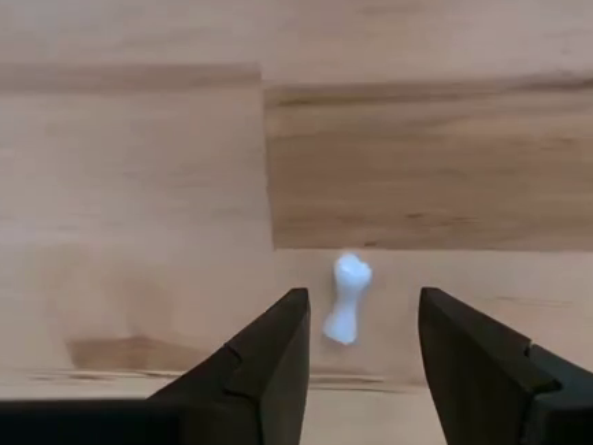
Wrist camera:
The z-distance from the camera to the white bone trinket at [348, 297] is 12 cm.
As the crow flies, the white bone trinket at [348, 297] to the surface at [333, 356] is 2 cm.
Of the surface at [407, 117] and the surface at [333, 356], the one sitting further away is the surface at [333, 356].
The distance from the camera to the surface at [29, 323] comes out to 13 cm.
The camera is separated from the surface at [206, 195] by 11 cm.
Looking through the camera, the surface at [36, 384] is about 15 cm away.
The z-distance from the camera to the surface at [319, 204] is 11 cm.
